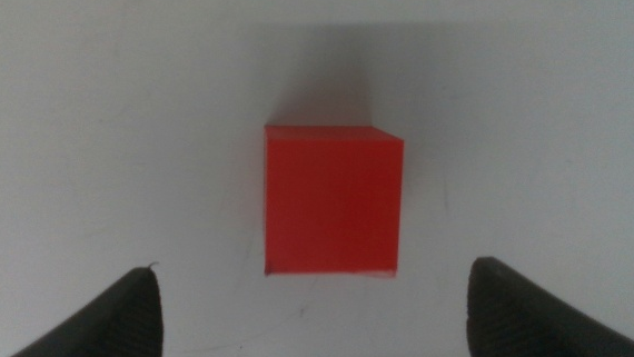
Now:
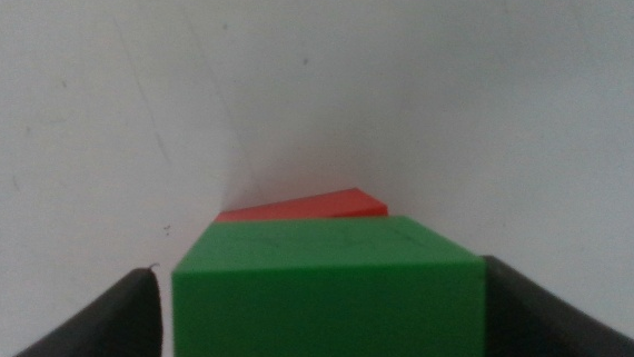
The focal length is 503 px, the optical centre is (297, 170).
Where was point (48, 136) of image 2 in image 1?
out of view
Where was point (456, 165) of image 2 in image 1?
out of view
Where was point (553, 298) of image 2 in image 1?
on the gripper
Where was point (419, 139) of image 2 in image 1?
out of view
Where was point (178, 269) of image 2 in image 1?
moved
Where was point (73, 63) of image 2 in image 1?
out of view
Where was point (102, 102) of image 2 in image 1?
out of view
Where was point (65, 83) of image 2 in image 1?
out of view
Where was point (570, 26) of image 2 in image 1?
out of view
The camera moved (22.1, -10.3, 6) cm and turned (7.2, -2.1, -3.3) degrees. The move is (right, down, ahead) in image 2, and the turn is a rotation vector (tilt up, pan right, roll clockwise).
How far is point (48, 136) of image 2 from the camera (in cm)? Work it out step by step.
Same point in image 1: out of view, so can't triangulate
Estimated depth ≈ 17.3 cm
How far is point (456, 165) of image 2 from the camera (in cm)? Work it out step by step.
Same point in image 1: out of view, so can't triangulate
Estimated depth ≈ 18.7 cm
